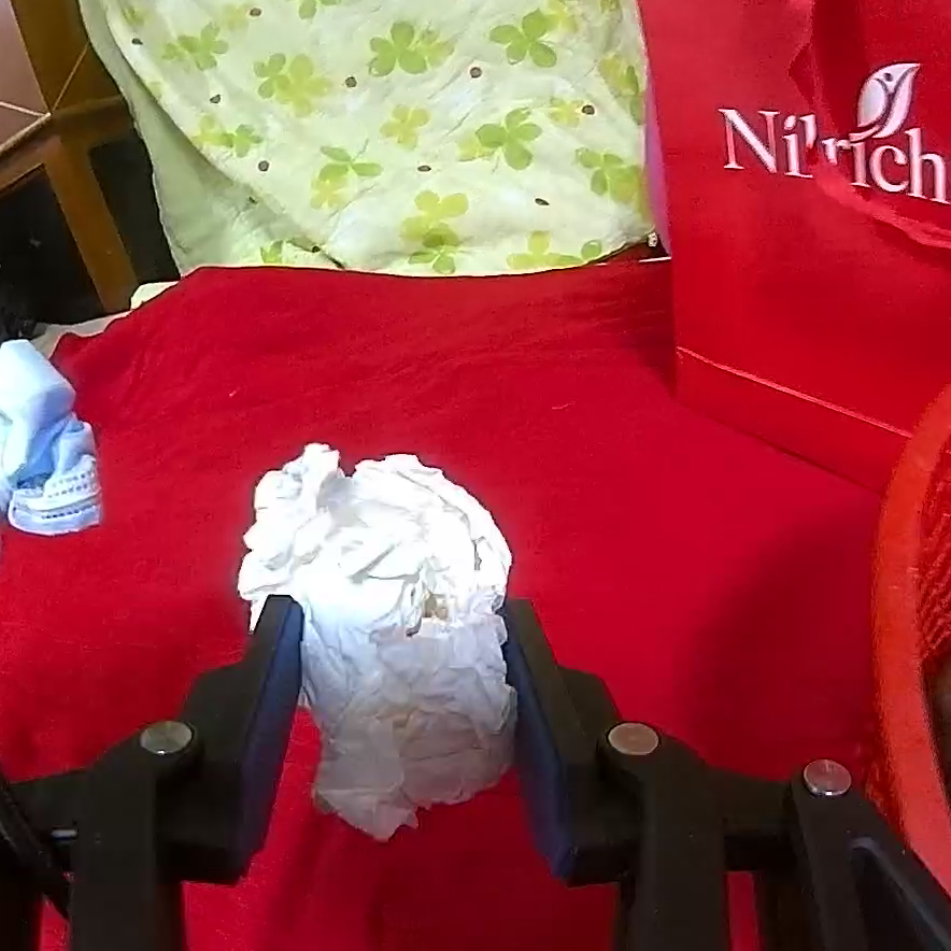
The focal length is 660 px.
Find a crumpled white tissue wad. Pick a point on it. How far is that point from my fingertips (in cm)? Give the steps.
Where the fingertips would meet: at (396, 619), depth ≈ 12.9 cm
Crumpled white tissue wad: at (392, 606), depth ≈ 10.5 cm
Ahead = object depth - fingertip depth = 10.5 - 12.9 = -2.4 cm
Right of the fingertips ≈ -0.1 cm
Down from the fingertips ≈ -0.9 cm
Total distance = √(ahead² + right² + down²) = √((-2.4)² + (-0.1)² + (-0.9)²) = 2.6 cm
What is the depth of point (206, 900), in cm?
22.0
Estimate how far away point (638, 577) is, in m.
0.309
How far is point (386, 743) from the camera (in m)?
0.100
